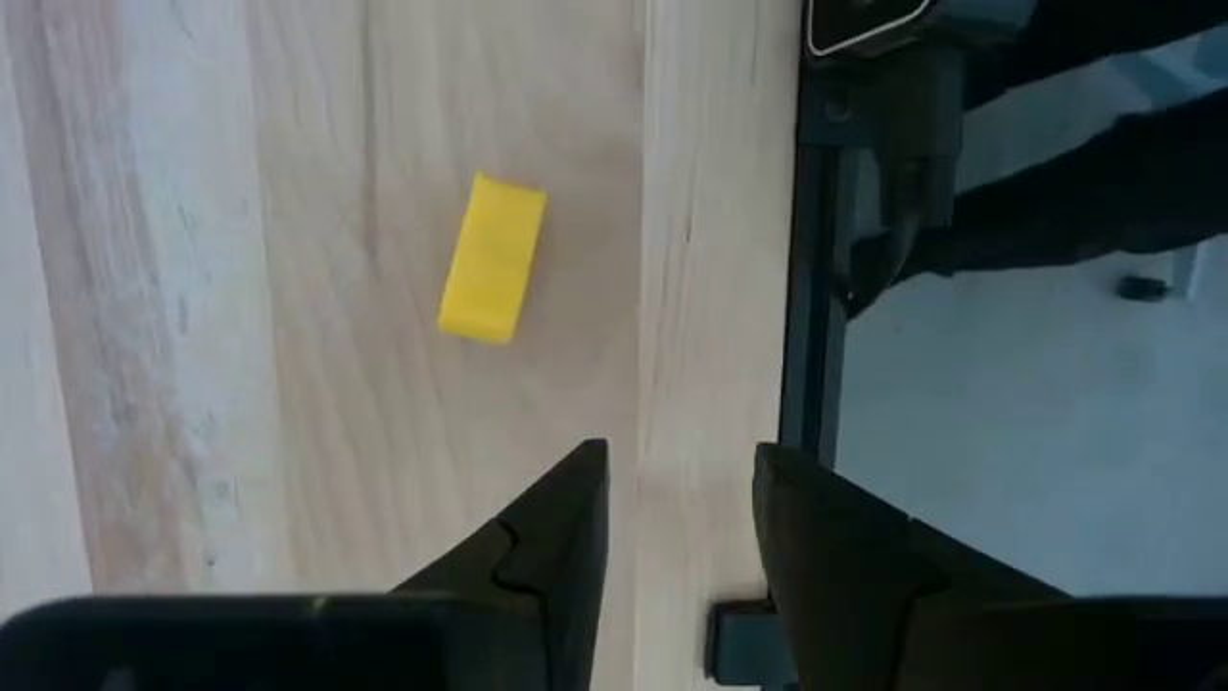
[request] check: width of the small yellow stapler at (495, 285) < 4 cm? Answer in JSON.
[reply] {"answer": true}
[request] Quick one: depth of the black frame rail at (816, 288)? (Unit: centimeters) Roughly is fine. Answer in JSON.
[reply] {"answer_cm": 18}
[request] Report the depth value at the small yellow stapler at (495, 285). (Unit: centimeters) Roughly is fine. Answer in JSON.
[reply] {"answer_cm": 14}
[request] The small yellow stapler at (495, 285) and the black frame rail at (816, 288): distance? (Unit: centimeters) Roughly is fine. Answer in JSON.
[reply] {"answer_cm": 9}
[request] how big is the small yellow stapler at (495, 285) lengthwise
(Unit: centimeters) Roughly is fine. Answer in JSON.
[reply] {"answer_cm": 4}
